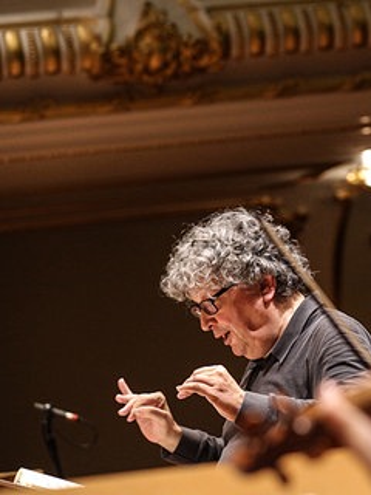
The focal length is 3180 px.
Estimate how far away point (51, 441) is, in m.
6.29
